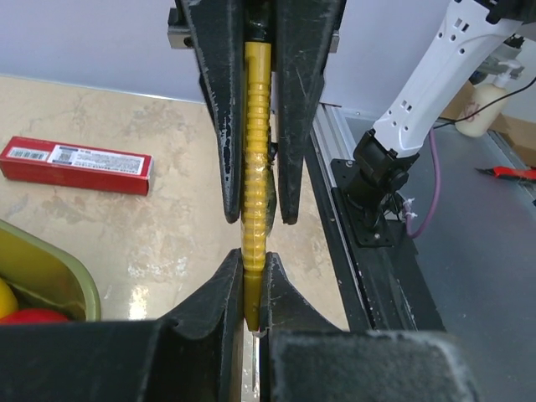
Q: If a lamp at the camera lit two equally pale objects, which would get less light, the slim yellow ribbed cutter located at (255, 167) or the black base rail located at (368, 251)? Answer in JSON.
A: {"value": "the black base rail"}
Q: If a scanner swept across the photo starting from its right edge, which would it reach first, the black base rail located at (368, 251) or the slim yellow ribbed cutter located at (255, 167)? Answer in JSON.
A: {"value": "the black base rail"}
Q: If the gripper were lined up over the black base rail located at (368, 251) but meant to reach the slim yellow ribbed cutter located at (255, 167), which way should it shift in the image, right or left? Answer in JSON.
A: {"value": "left"}
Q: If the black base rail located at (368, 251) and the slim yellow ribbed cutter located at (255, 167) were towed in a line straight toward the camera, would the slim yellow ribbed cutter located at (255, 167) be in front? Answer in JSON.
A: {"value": "yes"}
